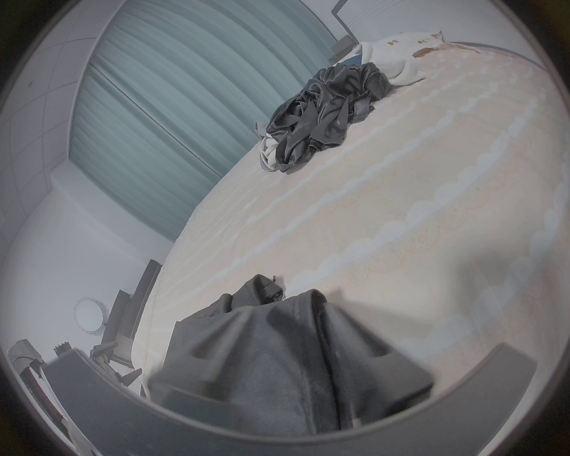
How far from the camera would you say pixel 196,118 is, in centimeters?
114 cm
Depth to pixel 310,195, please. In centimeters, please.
20 cm
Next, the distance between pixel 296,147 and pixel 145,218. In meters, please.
2.70 m
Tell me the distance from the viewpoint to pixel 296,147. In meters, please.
0.26 m
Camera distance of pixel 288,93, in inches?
42 in
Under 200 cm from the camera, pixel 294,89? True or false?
true
